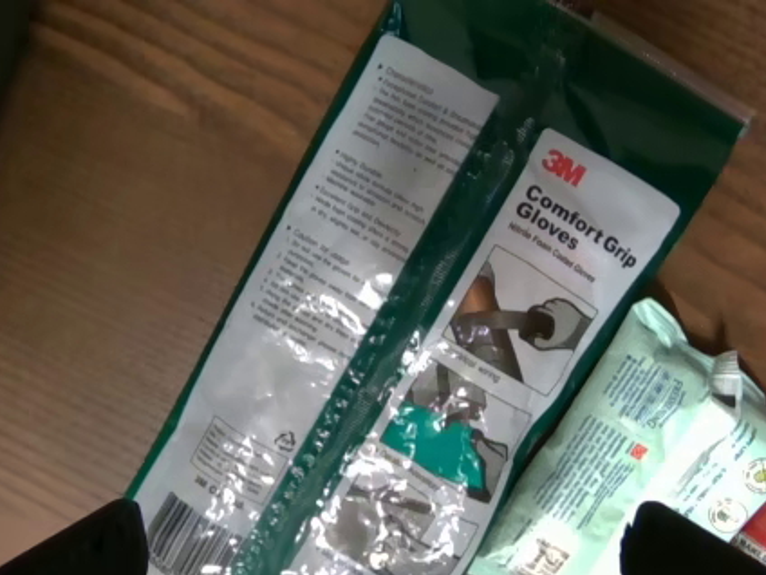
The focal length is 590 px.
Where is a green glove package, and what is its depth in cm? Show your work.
Pixel: (517, 154)
Edges: (253, 259), (539, 436)
Apparent size = √((539 − 253)² + (436 − 259)²) = 336 px
True size ≈ 12.9 cm
Depth = focal length × true size ÷ apparent size = 590 × 12.9 ÷ 336 = 22.7 cm
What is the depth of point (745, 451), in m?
0.209
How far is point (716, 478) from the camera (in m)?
0.212
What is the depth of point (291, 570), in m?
0.234
